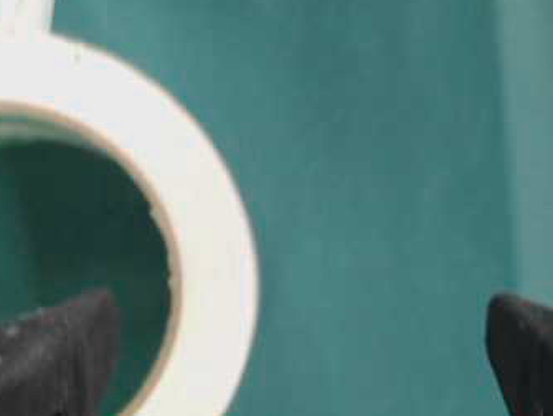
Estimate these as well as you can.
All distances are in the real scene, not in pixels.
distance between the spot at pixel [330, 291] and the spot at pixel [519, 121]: 2.7 inches
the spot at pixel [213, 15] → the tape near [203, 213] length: 3.6 inches
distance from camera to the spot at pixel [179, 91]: 11.4 inches
